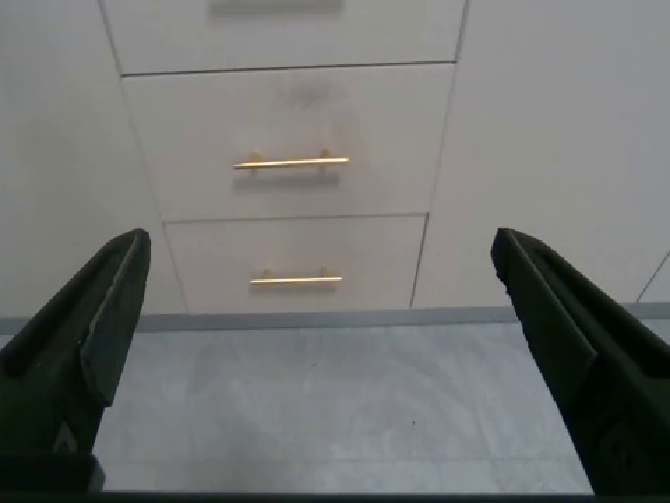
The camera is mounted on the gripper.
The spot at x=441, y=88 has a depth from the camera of 58.6 cm.
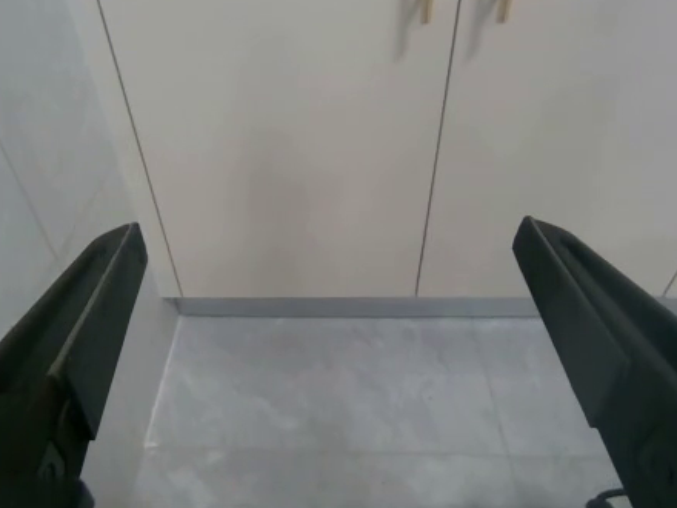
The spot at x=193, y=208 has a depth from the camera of 71.3 cm.
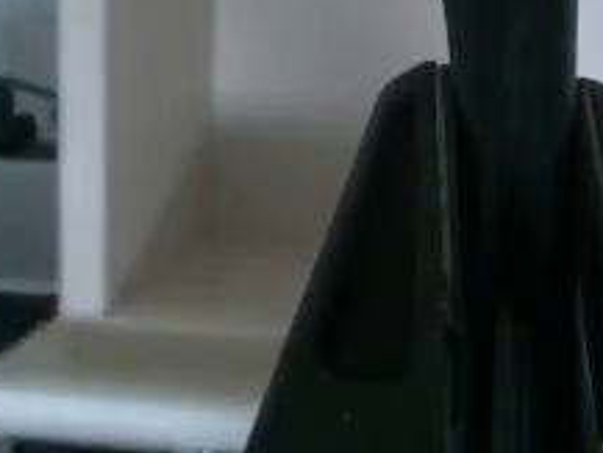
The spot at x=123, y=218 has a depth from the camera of 42.4 cm.
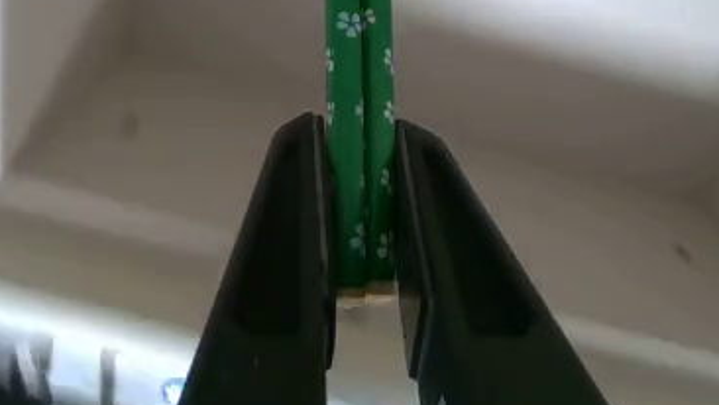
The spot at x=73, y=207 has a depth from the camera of 24.2 cm.
